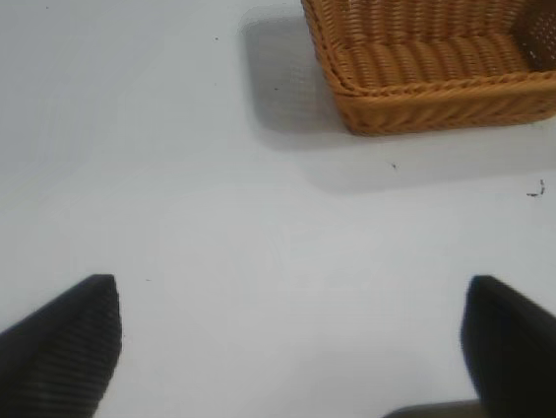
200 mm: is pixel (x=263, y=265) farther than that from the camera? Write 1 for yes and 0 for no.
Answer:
1
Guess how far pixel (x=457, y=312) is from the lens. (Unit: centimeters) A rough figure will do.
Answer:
around 35 cm
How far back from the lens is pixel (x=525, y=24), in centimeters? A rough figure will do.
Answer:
around 49 cm
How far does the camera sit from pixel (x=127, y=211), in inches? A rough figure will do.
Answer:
around 16 in
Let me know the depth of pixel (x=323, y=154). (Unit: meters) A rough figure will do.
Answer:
around 0.43 m
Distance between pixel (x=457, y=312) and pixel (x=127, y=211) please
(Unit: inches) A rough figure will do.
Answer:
around 10 in
